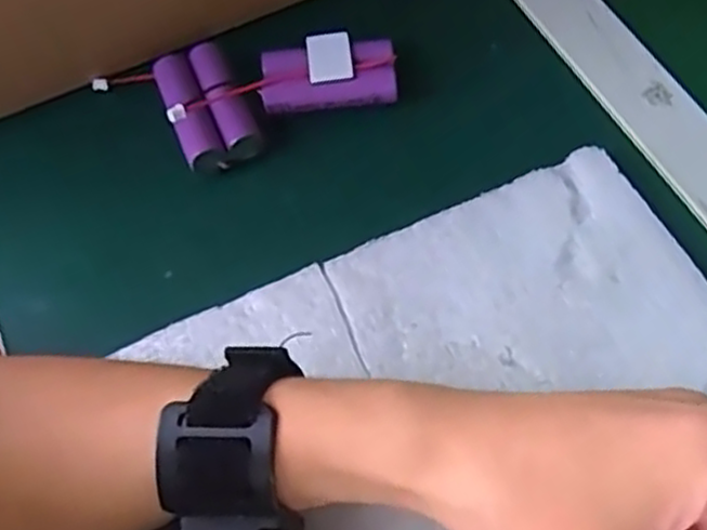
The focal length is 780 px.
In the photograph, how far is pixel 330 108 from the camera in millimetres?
385

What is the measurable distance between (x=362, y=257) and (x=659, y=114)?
0.168 meters

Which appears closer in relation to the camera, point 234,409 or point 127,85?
point 234,409

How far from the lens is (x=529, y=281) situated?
1.049ft

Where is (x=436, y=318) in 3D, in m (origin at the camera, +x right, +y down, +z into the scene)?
(0.034, 0.022, 0.318)

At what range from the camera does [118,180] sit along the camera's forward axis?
0.380 metres

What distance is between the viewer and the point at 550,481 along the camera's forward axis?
0.202m

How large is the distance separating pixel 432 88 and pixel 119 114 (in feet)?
0.521

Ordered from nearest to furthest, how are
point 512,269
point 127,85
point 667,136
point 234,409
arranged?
point 234,409 < point 512,269 < point 667,136 < point 127,85

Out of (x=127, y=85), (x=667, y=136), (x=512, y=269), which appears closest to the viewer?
(x=512, y=269)

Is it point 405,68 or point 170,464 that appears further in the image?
point 405,68

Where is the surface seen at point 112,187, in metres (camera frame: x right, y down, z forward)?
(-0.114, -0.036, 0.378)

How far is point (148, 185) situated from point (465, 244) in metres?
0.153

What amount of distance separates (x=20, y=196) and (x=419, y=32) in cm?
21.5

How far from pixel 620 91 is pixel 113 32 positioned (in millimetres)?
253

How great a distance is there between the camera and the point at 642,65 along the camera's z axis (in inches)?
15.46

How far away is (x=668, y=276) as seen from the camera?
0.316 meters

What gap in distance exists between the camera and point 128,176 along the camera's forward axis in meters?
0.380

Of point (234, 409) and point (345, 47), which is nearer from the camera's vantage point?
point (234, 409)

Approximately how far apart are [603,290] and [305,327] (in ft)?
0.407

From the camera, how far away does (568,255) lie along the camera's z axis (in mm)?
327

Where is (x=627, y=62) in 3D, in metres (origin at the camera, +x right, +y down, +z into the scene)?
(0.141, -0.104, 0.394)

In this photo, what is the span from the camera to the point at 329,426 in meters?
0.226
